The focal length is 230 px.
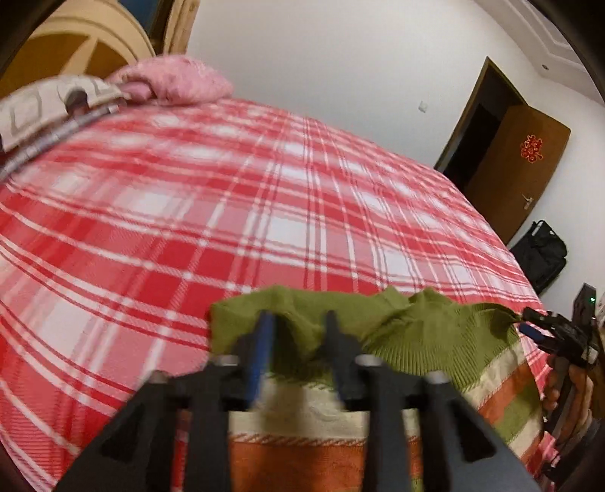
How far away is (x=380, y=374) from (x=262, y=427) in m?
0.074

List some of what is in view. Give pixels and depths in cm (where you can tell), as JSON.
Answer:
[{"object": "small knitted sweater", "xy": [416, 333], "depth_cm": 18.9}, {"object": "pink pillow", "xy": [178, 81], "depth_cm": 52.5}, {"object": "patterned pillow", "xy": [42, 106]}, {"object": "black bag", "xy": [541, 254]}, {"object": "brown door", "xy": [518, 170]}]

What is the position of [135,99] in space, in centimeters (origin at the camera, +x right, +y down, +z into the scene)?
(-50.7, -50.2, 47.1)

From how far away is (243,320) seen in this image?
0.152 meters

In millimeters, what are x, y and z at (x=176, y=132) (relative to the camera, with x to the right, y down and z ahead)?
(-247, -262, 385)

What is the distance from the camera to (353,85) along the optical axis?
1.422 m

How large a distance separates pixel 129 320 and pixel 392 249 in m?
0.332

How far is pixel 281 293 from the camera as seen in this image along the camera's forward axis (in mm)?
186

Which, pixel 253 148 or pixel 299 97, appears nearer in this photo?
pixel 253 148

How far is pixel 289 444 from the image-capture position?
0.095 meters

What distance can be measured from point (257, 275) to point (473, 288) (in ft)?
1.214

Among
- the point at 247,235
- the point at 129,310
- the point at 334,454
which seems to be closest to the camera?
the point at 334,454

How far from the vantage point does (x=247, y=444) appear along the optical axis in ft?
0.291

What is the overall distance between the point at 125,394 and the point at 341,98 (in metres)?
2.004

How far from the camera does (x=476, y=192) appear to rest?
209.4 cm

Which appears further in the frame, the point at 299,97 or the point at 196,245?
the point at 299,97

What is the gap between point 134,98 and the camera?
46.4 cm

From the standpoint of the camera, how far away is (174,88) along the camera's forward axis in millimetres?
517
